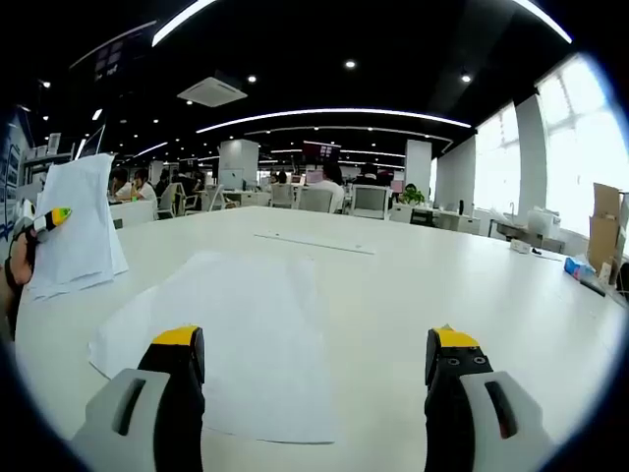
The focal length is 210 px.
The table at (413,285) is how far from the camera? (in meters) I'd estimate 0.277 meters.
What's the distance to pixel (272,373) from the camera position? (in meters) It's 0.122 meters away.
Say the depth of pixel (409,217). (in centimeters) About 287.9 centimeters from the camera.
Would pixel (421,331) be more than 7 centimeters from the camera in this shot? yes
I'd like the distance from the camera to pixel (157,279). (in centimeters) I'd estimate 22.0 centimeters.
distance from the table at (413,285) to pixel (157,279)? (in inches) About 14.5 inches apart.
